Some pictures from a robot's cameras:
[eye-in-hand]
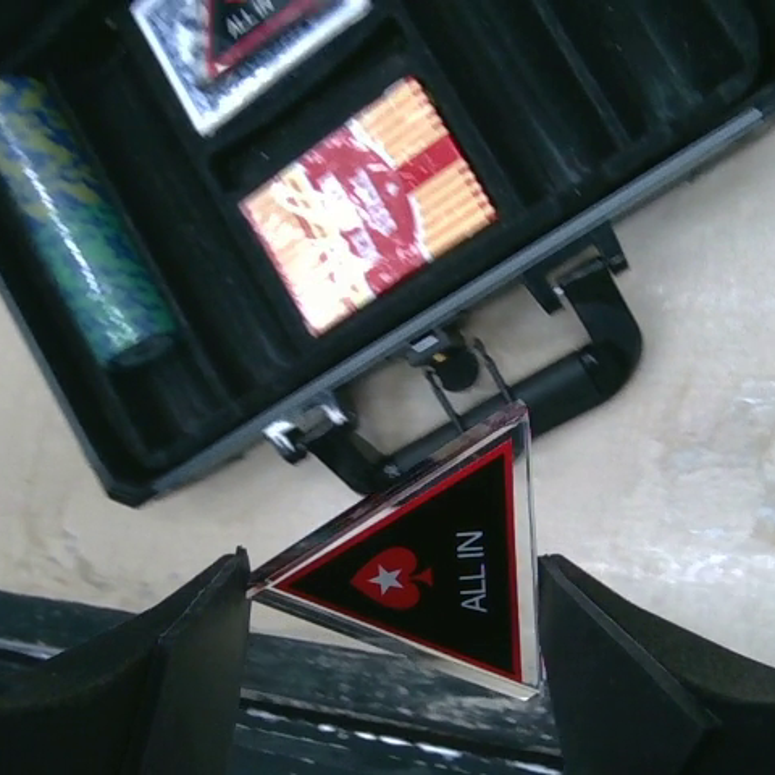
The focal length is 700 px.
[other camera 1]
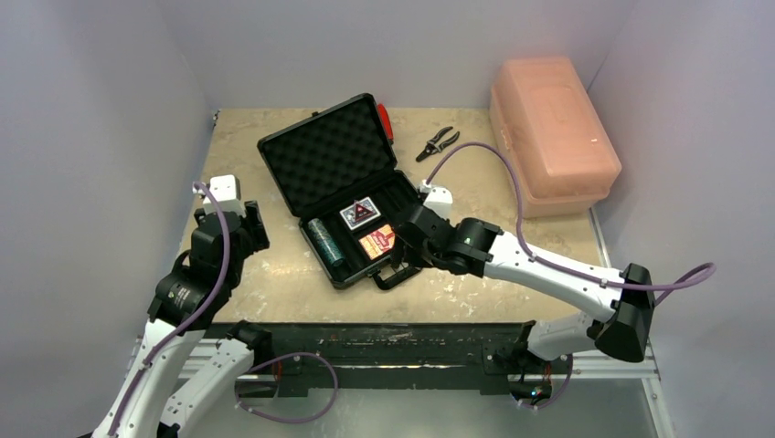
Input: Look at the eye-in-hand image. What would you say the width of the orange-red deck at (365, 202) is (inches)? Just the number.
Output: 3.5
